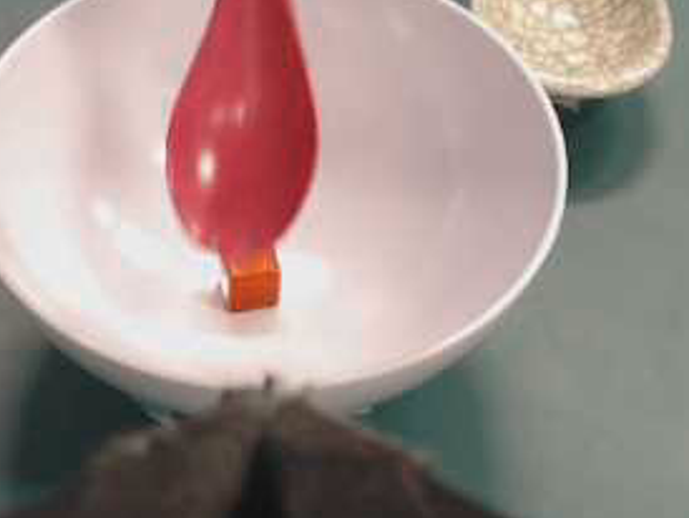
1. Depth to the spot at [126, 174], please.
roughly 12.2in
2. Give an estimate of the distance between the spot at [438, 295] and the spot at [418, 44].
roughly 2.0in
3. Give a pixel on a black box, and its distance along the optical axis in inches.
I can't spot any black box.
4. What's the distance to the bowl located at [433, 267] from the camera position?
roughly 11.7in
